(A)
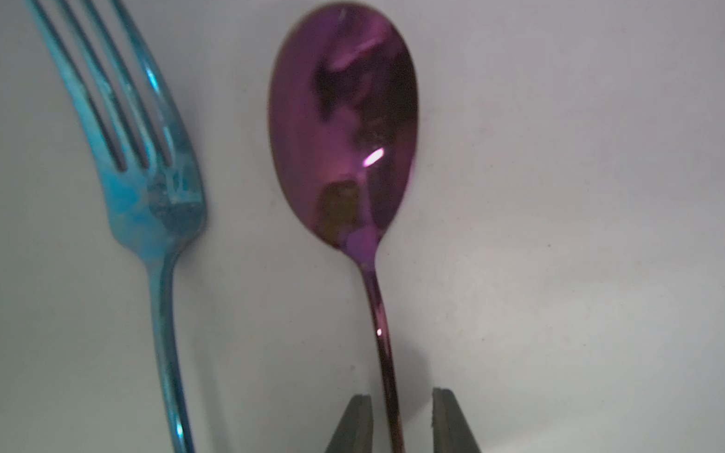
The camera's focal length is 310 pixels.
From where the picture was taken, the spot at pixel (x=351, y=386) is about 94 mm away.
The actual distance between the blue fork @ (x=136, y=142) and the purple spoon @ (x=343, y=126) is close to 50 mm.
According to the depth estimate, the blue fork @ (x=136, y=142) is 77 mm from the camera.
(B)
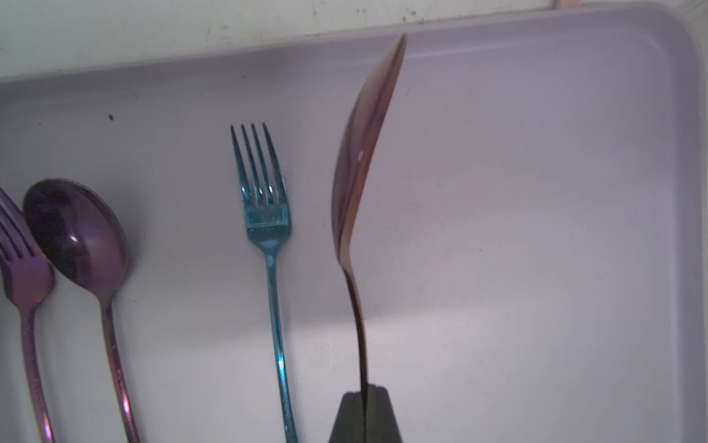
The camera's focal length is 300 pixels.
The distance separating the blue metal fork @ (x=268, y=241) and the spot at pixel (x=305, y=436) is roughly 103 mm.
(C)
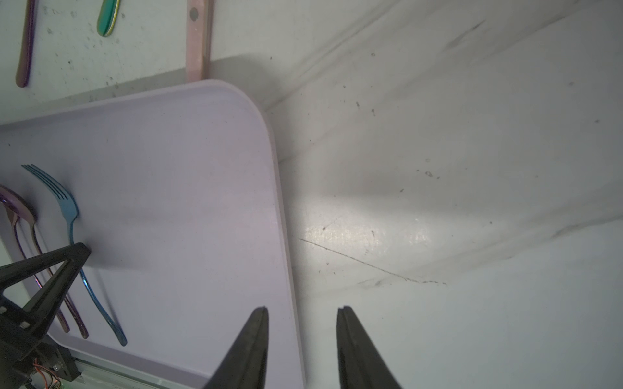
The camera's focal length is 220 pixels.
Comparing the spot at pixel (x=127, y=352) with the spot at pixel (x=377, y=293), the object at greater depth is the spot at pixel (x=127, y=352).
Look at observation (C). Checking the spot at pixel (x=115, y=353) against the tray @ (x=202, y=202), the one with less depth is the tray @ (x=202, y=202).
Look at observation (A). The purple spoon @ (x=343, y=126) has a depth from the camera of 70 mm.
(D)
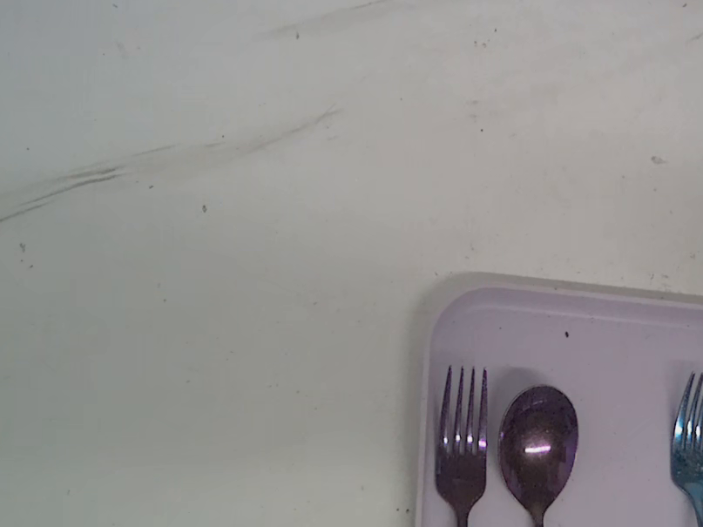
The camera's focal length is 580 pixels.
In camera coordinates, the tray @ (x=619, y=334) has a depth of 284 mm.
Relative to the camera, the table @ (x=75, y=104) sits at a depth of 306 mm.
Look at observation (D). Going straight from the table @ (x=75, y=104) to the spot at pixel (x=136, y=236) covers 64 mm.
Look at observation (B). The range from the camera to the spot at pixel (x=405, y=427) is 167 mm.
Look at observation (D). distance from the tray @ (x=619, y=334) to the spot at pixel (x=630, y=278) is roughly 32 mm
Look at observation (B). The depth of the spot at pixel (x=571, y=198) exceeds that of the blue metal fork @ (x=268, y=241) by 22 mm.
